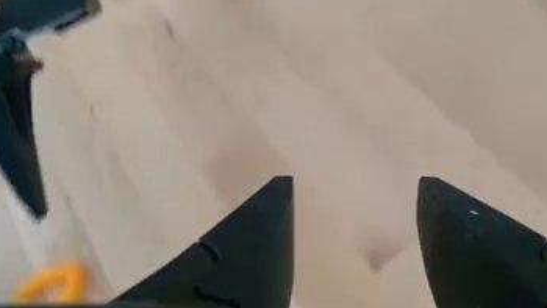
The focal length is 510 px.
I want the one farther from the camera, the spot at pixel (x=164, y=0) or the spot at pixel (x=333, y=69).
the spot at pixel (x=164, y=0)
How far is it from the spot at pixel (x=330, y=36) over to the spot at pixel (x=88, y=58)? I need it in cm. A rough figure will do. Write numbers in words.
twenty-two centimetres
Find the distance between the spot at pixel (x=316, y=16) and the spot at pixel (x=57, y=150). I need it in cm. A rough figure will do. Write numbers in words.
twenty-three centimetres
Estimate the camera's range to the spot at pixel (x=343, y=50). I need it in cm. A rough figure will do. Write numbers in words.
thirty-five centimetres
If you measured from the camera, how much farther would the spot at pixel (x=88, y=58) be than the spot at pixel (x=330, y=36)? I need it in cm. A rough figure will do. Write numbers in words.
nine centimetres
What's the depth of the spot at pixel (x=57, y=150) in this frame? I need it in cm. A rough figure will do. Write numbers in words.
forty-two centimetres
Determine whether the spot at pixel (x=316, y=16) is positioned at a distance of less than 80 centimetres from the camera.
yes
